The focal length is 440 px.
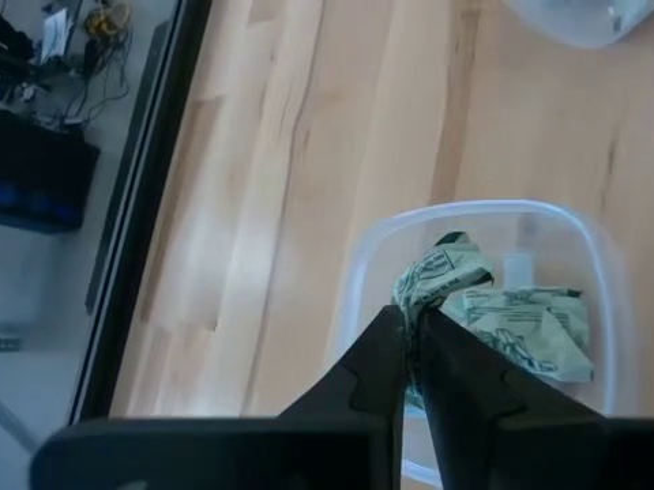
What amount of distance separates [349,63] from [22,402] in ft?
9.42

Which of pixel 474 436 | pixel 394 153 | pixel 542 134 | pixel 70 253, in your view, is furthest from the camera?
pixel 70 253

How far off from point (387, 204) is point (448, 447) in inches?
6.12

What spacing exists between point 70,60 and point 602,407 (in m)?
3.34

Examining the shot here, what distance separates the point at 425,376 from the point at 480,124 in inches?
5.70

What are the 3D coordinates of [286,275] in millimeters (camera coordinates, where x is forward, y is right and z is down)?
(253, -22, 17)

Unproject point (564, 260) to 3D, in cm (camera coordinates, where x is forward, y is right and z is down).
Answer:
(16.2, 9.2, 0.6)

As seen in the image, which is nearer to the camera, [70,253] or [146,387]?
[146,387]

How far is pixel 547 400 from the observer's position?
5.9 centimetres

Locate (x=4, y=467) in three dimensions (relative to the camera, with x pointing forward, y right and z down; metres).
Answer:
(2.420, -1.649, 1.148)

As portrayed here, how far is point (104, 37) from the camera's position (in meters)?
2.72

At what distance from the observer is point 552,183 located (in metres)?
0.17

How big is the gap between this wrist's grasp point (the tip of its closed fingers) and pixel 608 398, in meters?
0.09

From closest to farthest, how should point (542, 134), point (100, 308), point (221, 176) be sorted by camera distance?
point (542, 134), point (221, 176), point (100, 308)

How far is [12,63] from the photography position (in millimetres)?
2865

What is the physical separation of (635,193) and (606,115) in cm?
3.5

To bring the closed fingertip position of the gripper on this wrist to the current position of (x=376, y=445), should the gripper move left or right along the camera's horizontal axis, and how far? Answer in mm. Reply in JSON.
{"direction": "left", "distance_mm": 17}

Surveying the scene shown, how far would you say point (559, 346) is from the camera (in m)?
0.14

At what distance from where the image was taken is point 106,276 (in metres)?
0.34

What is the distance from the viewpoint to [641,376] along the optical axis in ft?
0.46

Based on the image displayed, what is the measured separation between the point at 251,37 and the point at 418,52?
5.79 inches

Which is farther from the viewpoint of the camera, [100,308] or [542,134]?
[100,308]

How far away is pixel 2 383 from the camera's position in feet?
8.69

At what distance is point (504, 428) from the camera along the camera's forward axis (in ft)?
0.17

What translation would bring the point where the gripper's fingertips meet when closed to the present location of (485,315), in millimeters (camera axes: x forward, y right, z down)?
(49, 37, 6)

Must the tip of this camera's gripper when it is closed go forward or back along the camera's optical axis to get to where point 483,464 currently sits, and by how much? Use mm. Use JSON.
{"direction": "back", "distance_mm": 49}

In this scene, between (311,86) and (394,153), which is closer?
(394,153)
